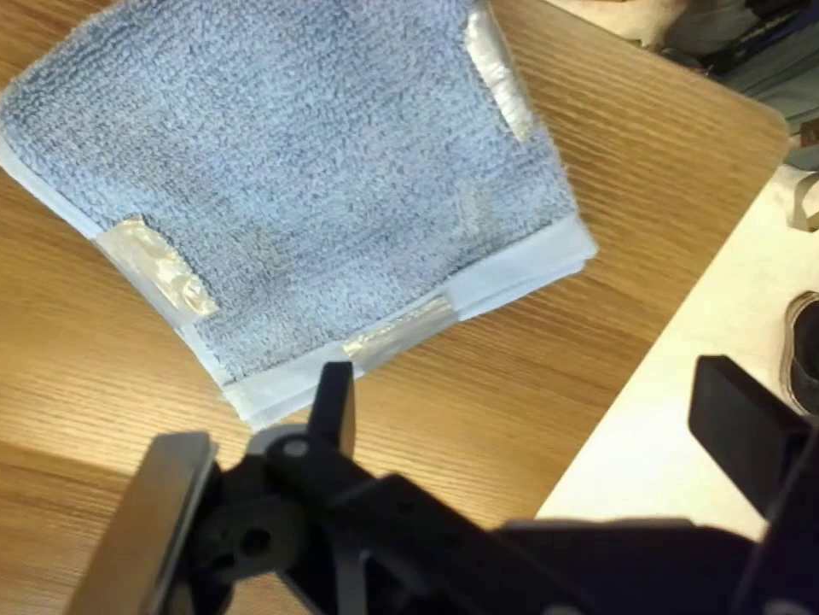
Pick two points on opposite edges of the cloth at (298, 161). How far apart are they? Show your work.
Real size ≈ 16.6 cm
Edges: (108, 255), (481, 71)
Size in pixels = √((481 - 108)² + (255 - 71)²) = 416 px
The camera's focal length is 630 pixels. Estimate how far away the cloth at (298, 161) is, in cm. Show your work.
Depth = focal length × real size / size in pixels = 630 × 16.6 / 416 = 25.1 cm
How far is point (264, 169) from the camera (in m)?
0.247
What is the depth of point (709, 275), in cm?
109.7
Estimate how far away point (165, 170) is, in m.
0.244
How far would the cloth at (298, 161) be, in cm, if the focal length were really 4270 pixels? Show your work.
Depth = focal length × real size / size in pixels = 4270 × 16.6 / 416 = 170.4 cm
